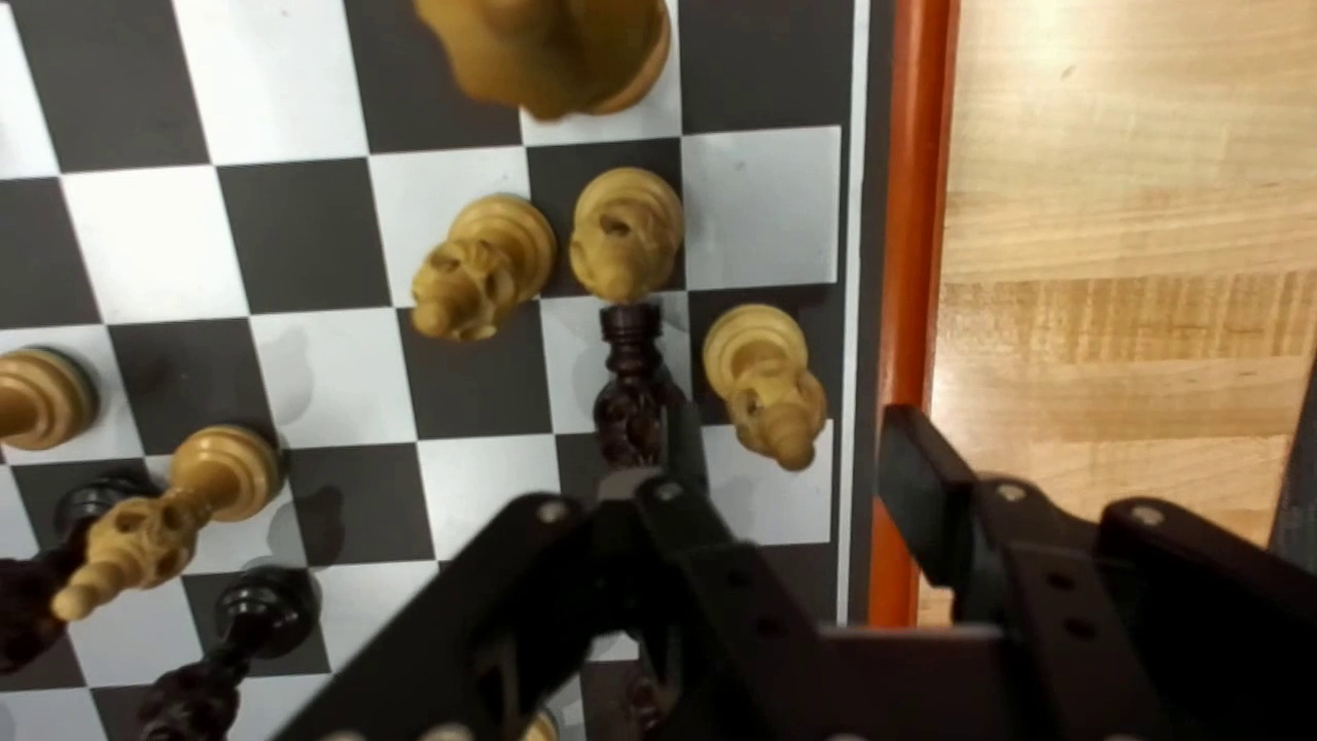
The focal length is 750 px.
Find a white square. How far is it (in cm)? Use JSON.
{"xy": [761, 176], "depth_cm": 19.5}
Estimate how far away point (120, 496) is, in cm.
21.4
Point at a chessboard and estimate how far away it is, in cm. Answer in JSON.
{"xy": [249, 145], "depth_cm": 19.3}
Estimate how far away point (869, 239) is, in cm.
19.9
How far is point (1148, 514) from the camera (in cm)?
11.6
